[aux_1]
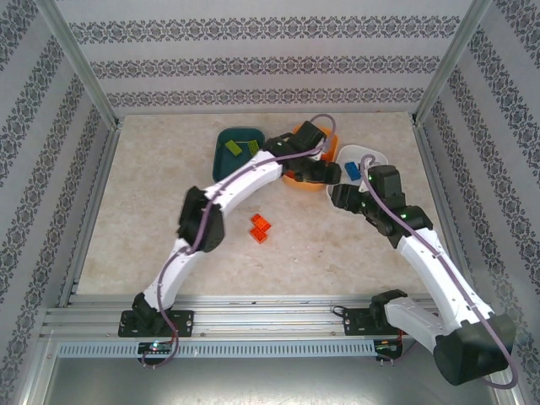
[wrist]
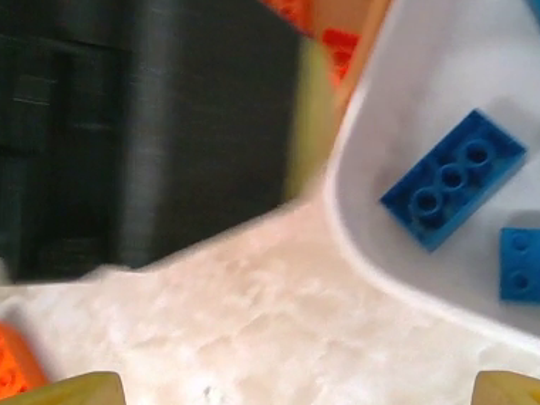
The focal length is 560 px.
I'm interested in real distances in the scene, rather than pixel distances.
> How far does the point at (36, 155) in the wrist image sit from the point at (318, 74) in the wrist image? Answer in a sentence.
Measured in 3D, the distance from the point at (318, 74) in the wrist image to the point at (36, 155) in the wrist image is 6cm.
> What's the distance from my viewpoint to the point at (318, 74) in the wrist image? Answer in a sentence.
The point at (318, 74) in the wrist image sits 12cm from the camera.
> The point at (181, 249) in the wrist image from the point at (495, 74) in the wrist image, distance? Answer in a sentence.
The distance from the point at (181, 249) in the wrist image to the point at (495, 74) in the wrist image is 23cm.
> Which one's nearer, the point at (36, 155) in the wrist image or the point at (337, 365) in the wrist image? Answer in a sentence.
Looking at the point at (36, 155) in the wrist image and the point at (337, 365) in the wrist image, what sits nearer the lens is the point at (36, 155) in the wrist image.
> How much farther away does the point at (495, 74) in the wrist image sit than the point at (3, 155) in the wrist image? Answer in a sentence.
Behind the point at (3, 155) in the wrist image, at a greater camera distance, sits the point at (495, 74) in the wrist image, by 19cm.
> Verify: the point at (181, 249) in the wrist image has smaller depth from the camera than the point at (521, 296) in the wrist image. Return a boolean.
true
